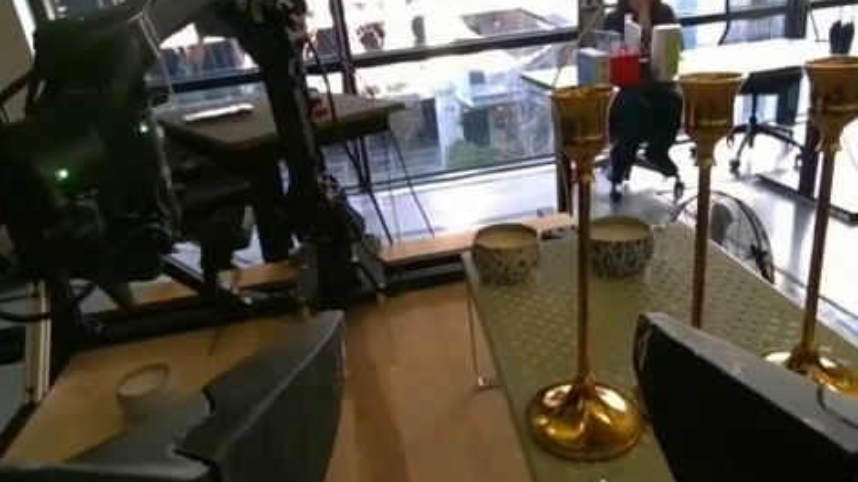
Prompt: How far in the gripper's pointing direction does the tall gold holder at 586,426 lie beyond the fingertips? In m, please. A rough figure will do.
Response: About 0.17 meters along the axis.

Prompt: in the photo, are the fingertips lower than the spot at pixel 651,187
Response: Yes.

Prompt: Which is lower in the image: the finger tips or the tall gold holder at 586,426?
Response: The tall gold holder at 586,426 is lower in the image.

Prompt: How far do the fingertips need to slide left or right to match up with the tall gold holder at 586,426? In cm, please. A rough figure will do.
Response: Around 7 centimeters right.

